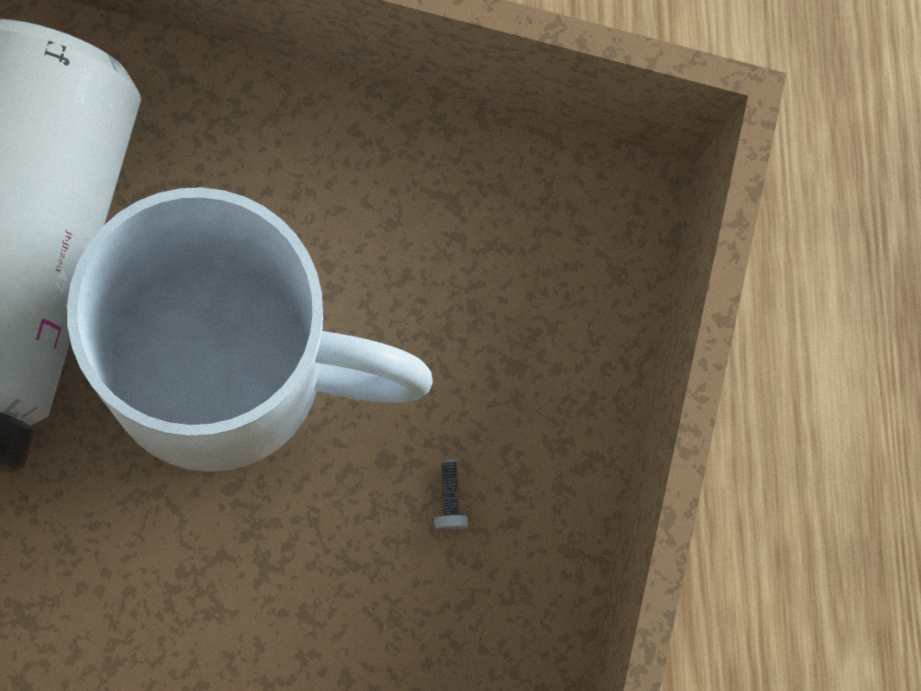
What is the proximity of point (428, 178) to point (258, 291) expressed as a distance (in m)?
0.074

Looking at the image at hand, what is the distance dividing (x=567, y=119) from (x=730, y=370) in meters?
0.107

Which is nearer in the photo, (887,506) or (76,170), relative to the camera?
(76,170)

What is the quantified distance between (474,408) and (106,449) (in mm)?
127

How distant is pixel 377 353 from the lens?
0.496m

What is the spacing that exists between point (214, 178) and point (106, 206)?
0.052 metres

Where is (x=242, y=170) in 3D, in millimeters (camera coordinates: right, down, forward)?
(-77, -62, 585)

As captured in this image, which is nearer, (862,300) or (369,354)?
(369,354)

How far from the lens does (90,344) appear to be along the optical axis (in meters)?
0.505

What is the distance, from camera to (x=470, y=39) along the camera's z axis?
0.539 metres

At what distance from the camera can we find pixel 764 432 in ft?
1.927

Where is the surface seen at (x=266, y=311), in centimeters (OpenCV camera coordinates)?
(-6.7, -1.2, 57.2)

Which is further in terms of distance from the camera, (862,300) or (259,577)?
(862,300)

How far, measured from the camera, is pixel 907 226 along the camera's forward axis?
0.607 meters

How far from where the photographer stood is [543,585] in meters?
0.567

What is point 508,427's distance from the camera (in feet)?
1.890

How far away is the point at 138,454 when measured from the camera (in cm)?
56.3

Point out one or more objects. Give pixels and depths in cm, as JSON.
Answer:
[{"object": "bolt", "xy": [450, 499], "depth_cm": 56.2}]
